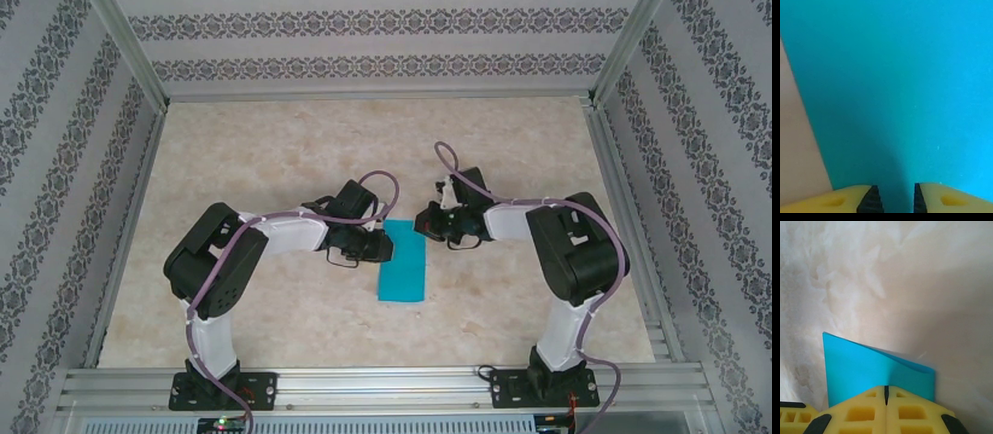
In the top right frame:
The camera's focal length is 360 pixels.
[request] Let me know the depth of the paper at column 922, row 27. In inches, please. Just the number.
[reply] 3
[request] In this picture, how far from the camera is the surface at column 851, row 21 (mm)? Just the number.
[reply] 79
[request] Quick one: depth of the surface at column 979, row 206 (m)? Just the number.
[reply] 0.08
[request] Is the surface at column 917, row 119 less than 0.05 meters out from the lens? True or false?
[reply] False.
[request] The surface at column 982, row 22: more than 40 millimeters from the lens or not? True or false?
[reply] True.
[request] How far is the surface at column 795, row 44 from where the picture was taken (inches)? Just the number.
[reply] 3
